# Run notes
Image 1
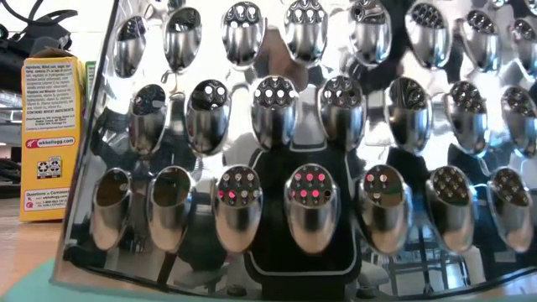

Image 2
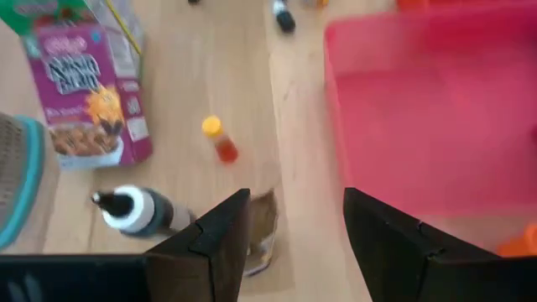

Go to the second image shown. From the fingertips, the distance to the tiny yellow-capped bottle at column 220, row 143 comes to 14.5 centimetres.
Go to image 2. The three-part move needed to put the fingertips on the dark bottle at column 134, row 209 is 9.4 centimetres to the left, 3.6 centimetres down and 4.8 centimetres forward.
